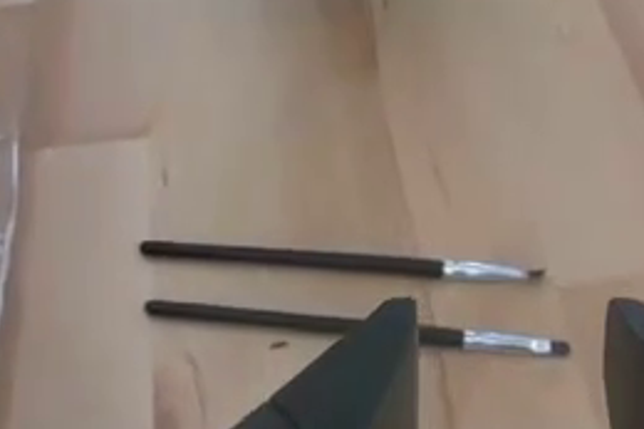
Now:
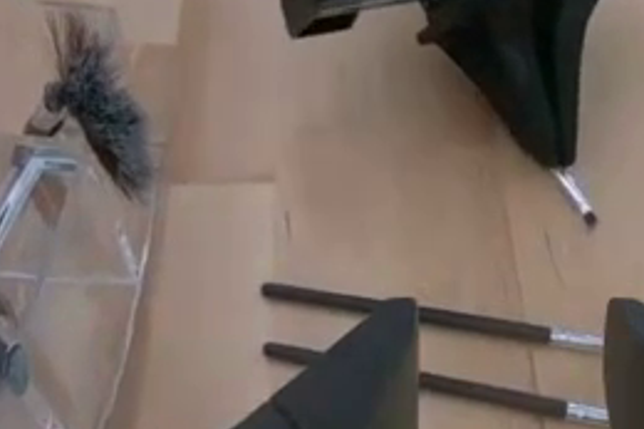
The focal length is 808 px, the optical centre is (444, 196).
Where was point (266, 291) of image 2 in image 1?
[146, 249]
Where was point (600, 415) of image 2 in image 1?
[494, 341]
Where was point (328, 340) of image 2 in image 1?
[218, 295]
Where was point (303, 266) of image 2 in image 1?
[179, 219]
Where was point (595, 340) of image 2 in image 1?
[494, 270]
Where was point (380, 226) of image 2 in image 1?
[262, 173]
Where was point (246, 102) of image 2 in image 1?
[112, 56]
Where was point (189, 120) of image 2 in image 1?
[51, 79]
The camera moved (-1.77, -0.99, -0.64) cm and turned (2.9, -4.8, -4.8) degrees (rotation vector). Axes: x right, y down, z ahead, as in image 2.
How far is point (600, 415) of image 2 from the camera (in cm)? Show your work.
Match in image 1: (494, 341)
Lens distortion: small
Corrected for the turn = (494, 341) rotated by (-2.9, 4.8, 4.8) degrees = (549, 392)
Disparity in x = 549 - 600 = -51 px
Pixels from centre = 549 - 444 = 105 px
Depth = (focal length * move right - pixels from centre * move ahead) / disparity = (808 * (-1.77) - 105 * (-0.64)) / (-51) = (-1430.16 - (-67.2)) / (-51) = -1362.96 / (-51) = 26.7 cm
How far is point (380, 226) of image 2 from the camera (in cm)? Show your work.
Match in image 1: (262, 173)
Lens distortion: small
Corrected for the turn = (262, 173) rotated by (-2.9, 4.8, 4.8) degrees = (333, 202)
Disparity in x = 333 - 380 = -47 px
Pixels from centre = 333 - 444 = -111 px
Depth = (focal length * move right - pixels from centre * move ahead) / disparity = (808 * (-1.77) - (-111) * (-0.64)) / (-47) = (-1430.16 - 71.04) / (-47) = -1501.2 / (-47) = 31.9 cm
